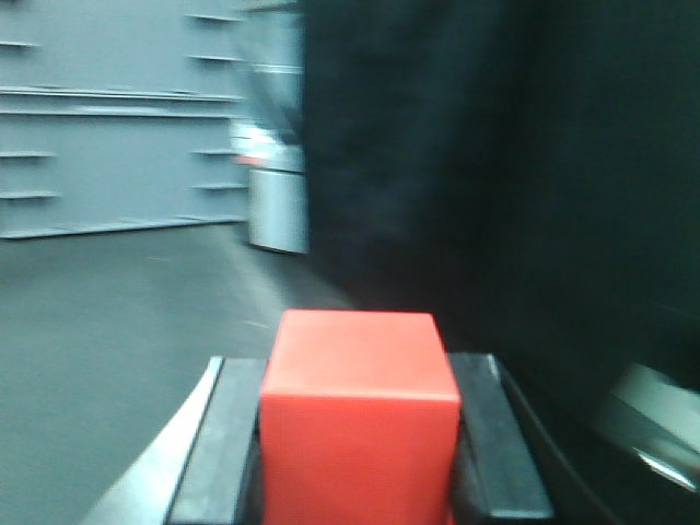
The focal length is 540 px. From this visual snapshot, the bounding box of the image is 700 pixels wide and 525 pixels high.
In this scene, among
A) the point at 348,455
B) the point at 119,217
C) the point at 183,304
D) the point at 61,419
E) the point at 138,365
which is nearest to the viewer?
the point at 348,455

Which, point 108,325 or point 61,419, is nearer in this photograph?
point 61,419

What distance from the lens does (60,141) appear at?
1.145 metres

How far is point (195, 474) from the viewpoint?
0.254 ft

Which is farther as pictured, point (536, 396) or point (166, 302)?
point (166, 302)

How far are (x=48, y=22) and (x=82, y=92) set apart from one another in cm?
24.8

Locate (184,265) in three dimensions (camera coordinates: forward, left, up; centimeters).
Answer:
(84.3, 25.7, -3.2)

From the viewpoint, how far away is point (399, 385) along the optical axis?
3.43 inches

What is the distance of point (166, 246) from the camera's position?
890 mm

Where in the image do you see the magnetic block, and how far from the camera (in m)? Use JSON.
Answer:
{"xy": [360, 420], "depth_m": 0.085}

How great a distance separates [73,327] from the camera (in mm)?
658

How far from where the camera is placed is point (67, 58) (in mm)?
1098

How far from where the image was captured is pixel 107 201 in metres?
1.031

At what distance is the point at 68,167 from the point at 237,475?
1.159 metres

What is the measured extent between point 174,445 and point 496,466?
0.048 m

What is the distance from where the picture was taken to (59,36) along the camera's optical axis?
3.791 ft

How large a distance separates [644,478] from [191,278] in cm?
78.3

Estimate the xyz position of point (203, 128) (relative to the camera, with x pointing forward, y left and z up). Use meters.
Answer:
(1.047, 0.281, 0.223)
